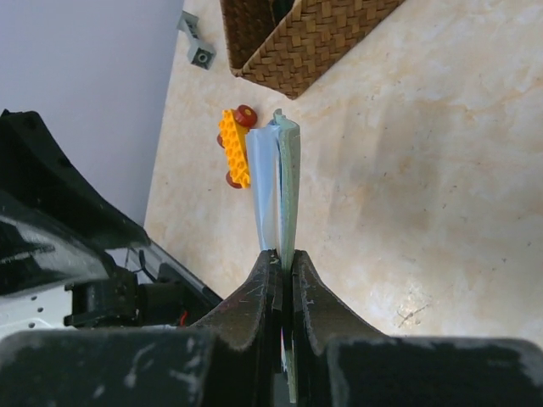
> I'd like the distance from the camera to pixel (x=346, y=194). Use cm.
approximately 33.8 centimeters
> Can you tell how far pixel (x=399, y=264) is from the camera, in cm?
approximately 28.5 centimeters
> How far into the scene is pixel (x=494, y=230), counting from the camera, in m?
approximately 0.230 meters
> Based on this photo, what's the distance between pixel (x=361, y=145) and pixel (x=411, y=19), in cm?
approximately 11.2 centimeters
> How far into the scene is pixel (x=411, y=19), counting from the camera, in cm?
approximately 30.0 centimeters
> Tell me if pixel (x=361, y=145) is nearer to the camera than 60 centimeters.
yes
